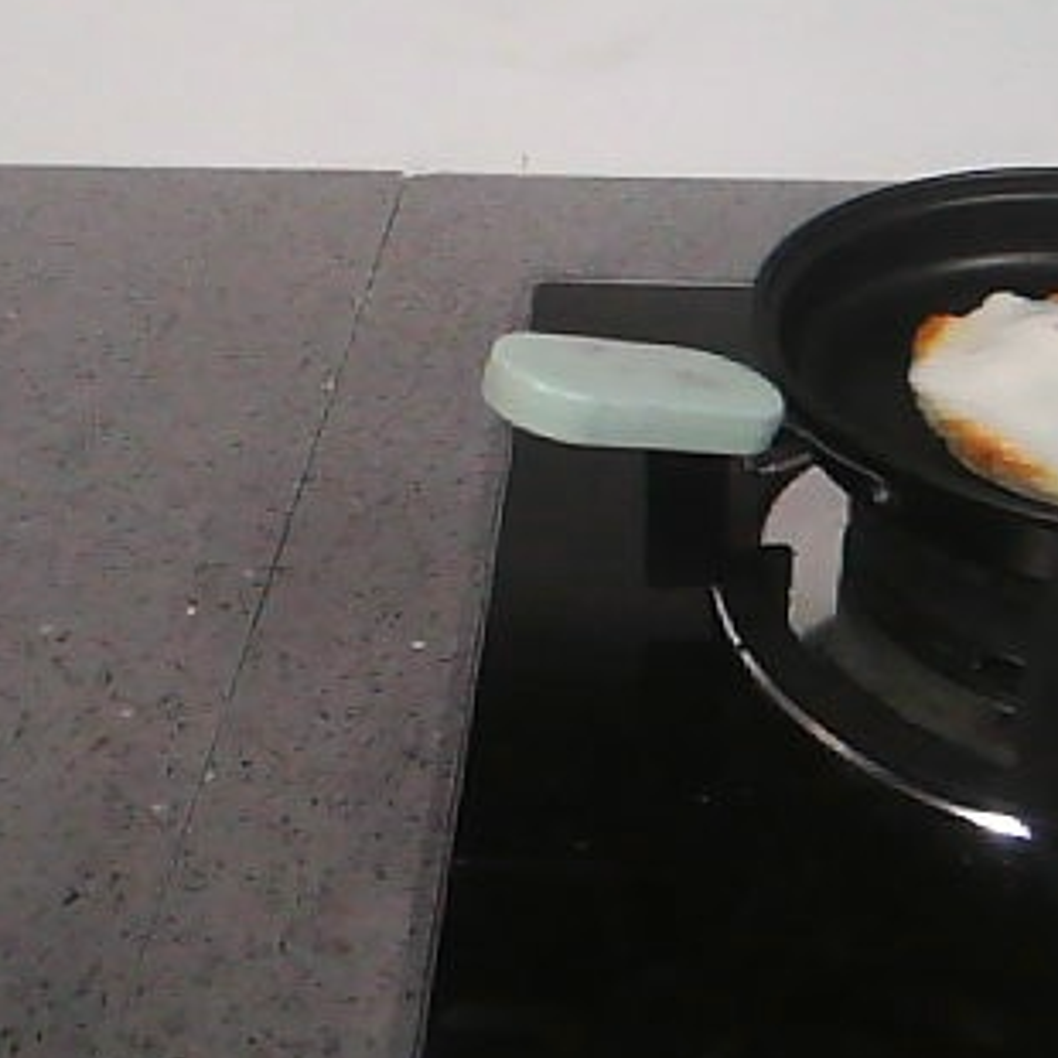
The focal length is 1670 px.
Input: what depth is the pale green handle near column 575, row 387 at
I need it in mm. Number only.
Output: 315
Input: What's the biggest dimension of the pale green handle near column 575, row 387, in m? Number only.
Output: 0.062
